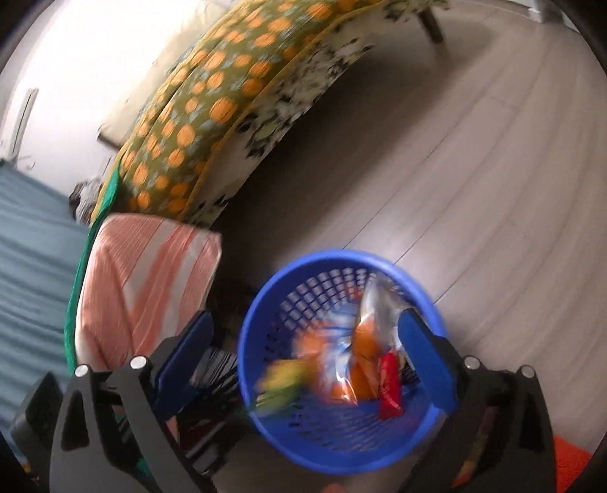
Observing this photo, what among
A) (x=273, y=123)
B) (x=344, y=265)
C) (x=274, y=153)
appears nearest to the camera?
(x=344, y=265)

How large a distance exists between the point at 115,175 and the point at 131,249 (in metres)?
0.302

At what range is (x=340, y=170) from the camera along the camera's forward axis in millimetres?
577

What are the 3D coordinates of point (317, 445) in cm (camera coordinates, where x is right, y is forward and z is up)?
(1.6, 20.2, -22.9)

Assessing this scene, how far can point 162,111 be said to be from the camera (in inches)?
14.37

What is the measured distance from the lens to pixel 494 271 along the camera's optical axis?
12.18 inches

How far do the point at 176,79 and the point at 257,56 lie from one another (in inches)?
8.27

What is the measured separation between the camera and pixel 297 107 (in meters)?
0.498

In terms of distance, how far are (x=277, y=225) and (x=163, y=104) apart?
451mm

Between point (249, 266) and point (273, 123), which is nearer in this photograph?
point (273, 123)

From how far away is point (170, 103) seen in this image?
0.357 metres

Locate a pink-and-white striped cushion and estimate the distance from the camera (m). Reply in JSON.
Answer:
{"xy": [144, 272], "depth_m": 0.293}

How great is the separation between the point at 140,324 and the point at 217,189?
1.334 feet

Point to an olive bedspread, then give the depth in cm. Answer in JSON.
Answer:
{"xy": [212, 94], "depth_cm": 33.8}

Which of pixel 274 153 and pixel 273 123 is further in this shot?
pixel 274 153

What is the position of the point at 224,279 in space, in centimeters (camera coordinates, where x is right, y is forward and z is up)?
(-26.3, 74.2, -9.4)

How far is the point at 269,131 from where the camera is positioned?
51.0cm

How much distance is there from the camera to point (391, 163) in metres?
0.493

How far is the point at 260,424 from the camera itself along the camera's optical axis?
221 mm
